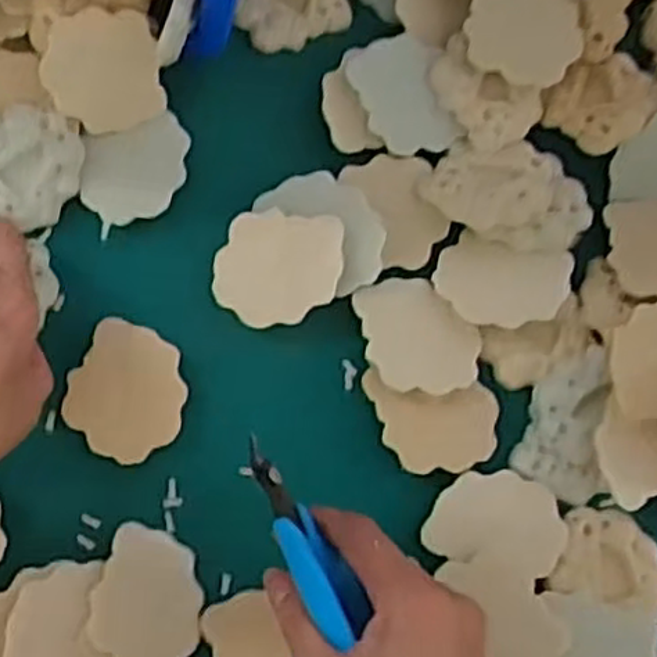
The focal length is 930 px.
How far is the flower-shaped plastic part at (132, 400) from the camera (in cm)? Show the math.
Endpoints: (162, 337), (94, 453)
Actual size ≈ 6.6 cm
Size in the image = sqrt((162 - 94)^2 + (453 - 337)^2) = 134 px
Depth = focal length * actual size / size in the image = 930 * 6.6 / 134 = 45.8 cm
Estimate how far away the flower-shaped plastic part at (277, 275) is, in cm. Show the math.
Endpoints: (212, 266), (343, 266)
Actual size ≈ 6.5 cm
Size in the image = 343 - 212 = 131 px
Depth = focal length * actual size / size in the image = 930 * 6.5 / 131 = 46.1 cm
